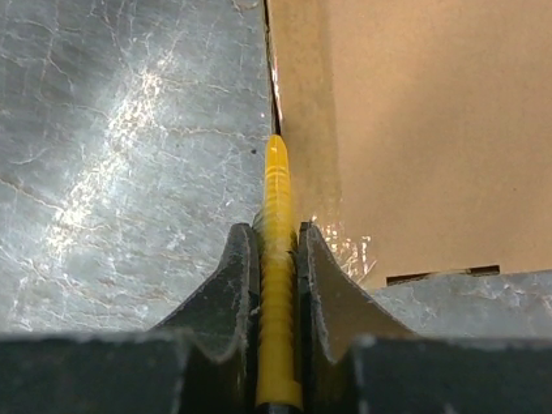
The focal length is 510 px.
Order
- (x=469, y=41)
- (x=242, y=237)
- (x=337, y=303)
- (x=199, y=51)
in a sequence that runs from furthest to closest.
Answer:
(x=199, y=51)
(x=469, y=41)
(x=242, y=237)
(x=337, y=303)

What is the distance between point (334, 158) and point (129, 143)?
0.324 ft

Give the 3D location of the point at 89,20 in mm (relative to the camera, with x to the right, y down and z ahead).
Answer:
(-87, -87, 233)

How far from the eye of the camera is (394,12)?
0.20 meters

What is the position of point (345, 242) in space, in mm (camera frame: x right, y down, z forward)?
(30, 15, 222)

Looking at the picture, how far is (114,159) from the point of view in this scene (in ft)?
0.80

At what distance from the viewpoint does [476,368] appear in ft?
0.13

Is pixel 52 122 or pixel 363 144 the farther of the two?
pixel 52 122

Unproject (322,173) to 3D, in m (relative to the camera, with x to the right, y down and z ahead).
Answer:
(0.020, -0.015, 0.216)

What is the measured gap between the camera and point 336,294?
10.0 centimetres

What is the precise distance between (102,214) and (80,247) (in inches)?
0.77

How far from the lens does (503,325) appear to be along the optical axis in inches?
10.18

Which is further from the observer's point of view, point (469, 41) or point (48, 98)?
point (48, 98)

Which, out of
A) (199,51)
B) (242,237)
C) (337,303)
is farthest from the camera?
(199,51)

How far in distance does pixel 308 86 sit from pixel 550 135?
105mm

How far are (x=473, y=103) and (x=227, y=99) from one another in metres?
0.11

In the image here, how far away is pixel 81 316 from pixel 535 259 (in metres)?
0.21

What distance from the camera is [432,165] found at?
8.35 inches

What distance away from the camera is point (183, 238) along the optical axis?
0.821 ft

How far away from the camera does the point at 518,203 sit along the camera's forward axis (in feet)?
0.71

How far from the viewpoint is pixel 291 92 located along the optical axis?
0.692 ft

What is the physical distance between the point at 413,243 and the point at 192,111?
0.12 m
